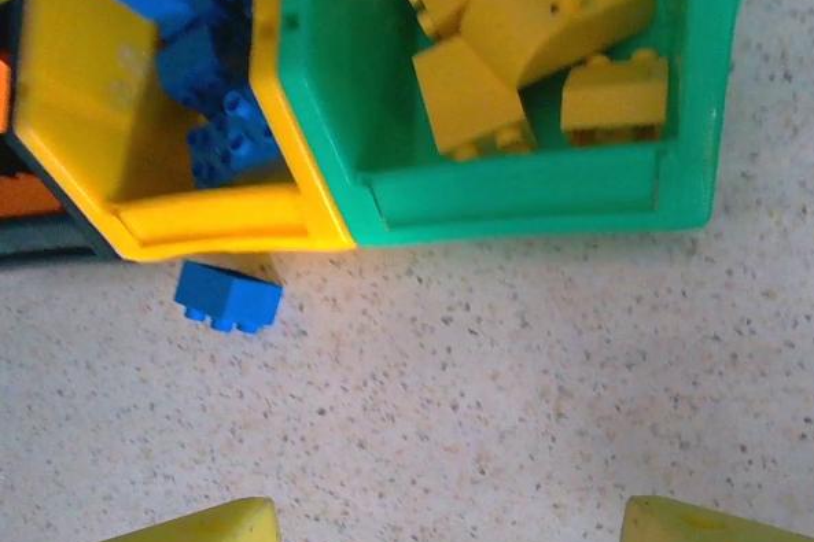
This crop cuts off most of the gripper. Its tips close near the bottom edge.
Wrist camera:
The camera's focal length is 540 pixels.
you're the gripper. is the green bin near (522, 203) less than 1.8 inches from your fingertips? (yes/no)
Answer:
no
